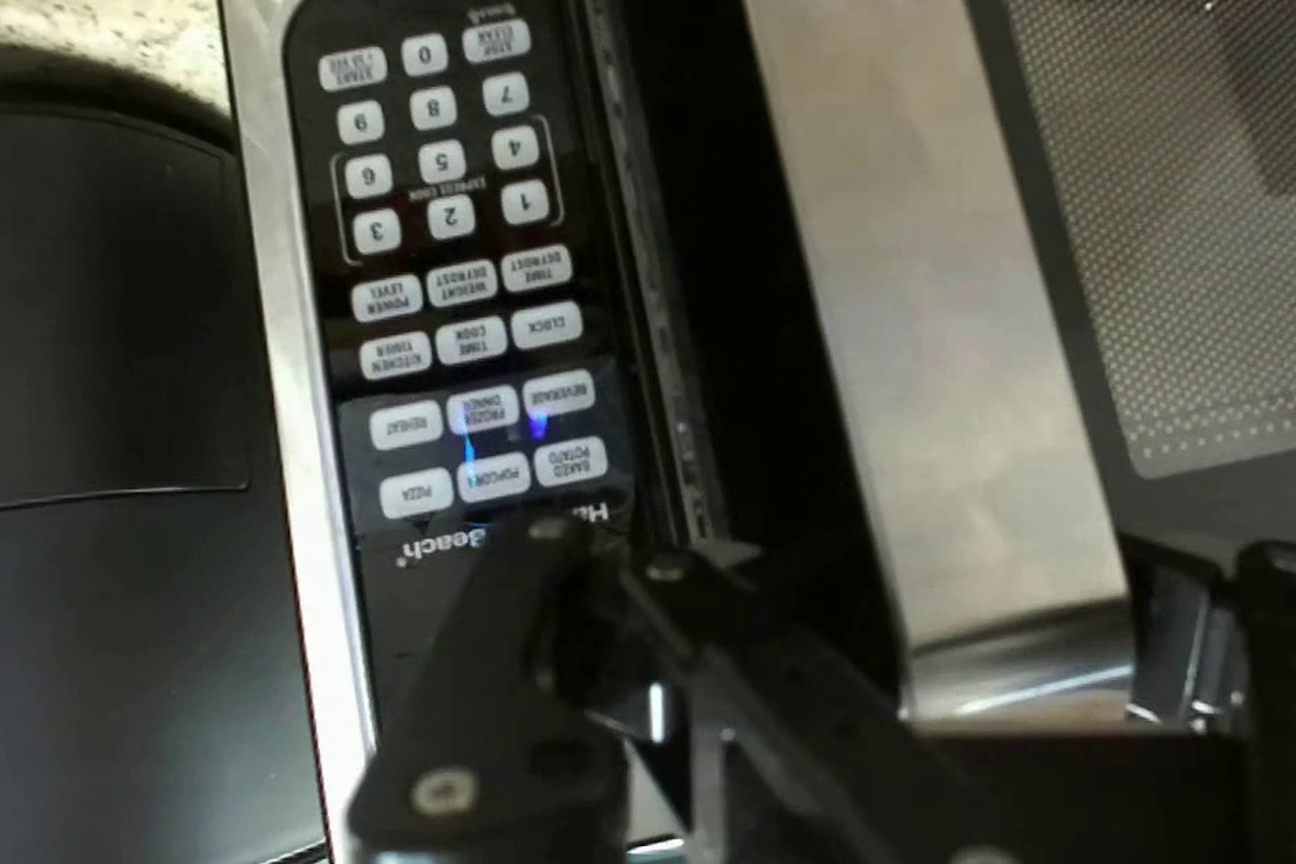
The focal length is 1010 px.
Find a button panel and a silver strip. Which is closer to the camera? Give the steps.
Button panel: pixel (449, 265), depth: about 25.2 cm
Silver strip: pixel (930, 291), depth: about 14.3 cm
Compare the depths: 14.3 < 25.2
Closer to the camera: silver strip
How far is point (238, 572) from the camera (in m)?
0.36
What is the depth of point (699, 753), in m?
0.11
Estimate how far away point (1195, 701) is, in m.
0.13
